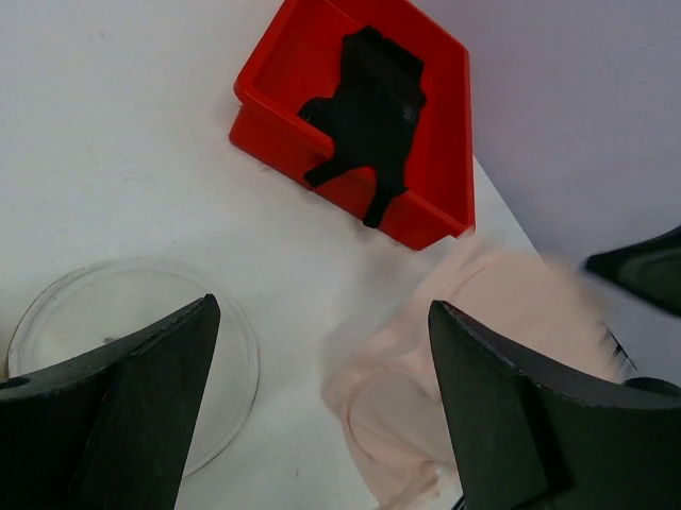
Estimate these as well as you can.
When you look at this picture and think about how far things are from the camera, which would you say is nearer, pixel (192, 353) or pixel (361, 24)?
Pixel (192, 353)
When you look at this picture and think about how far things are from the camera, which would you say is nearer, pixel (547, 126) or pixel (162, 113)?
Pixel (162, 113)
When you look at this picture and think about how far things are from the camera, which would you say is nearer, pixel (114, 97) or pixel (44, 388)?
Pixel (44, 388)
Tell me the distance from the viewpoint to pixel (288, 429).
32.9 centimeters
Distance, pixel (162, 113) to pixel (361, 24)?
43.8 centimeters
